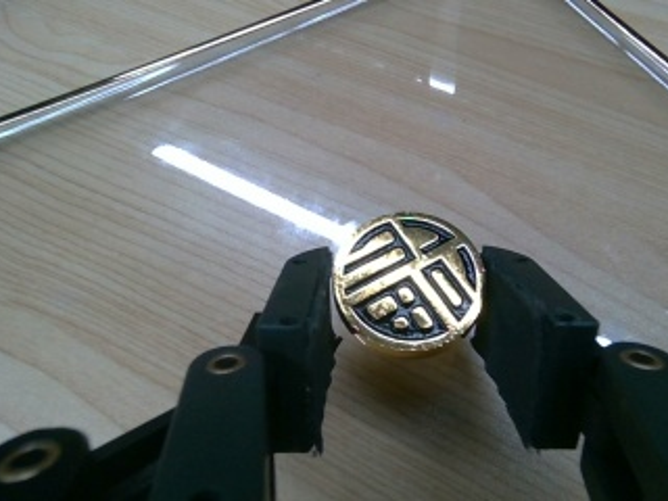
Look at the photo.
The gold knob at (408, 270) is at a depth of 90 millimetres.
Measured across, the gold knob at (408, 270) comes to 29 millimetres.
